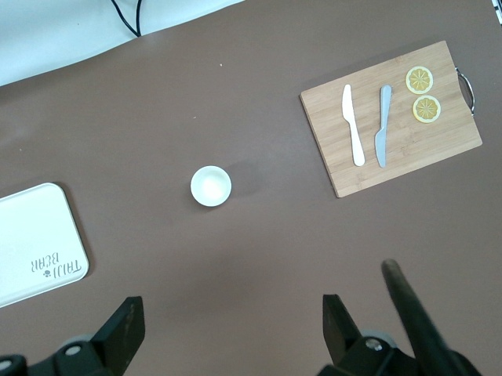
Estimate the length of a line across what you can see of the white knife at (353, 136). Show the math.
Real size ≈ 16.7 cm
Edges: (344, 87), (359, 165)
Size in the image = √((359 - 344)² + (165 - 87)²) = 79 px
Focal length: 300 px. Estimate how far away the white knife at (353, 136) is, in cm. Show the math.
Depth = focal length × real size / size in the image = 300 × 16.7 / 79 = 63.4 cm
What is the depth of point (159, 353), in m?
0.653
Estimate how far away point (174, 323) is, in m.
0.653
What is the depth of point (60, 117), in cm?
65.2
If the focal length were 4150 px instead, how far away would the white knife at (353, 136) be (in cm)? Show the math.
Depth = focal length × real size / size in the image = 4150 × 16.7 / 79 = 877.3 cm
